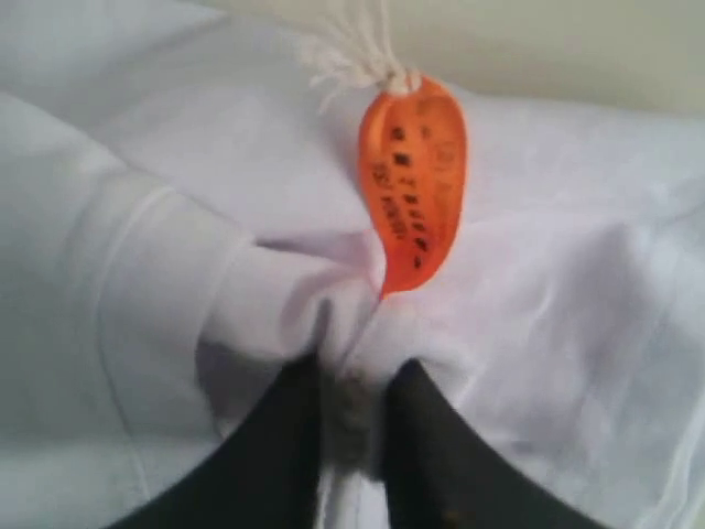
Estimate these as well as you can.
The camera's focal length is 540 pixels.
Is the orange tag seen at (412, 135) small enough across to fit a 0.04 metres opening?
yes
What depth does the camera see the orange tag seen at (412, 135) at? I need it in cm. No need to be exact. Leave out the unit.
12
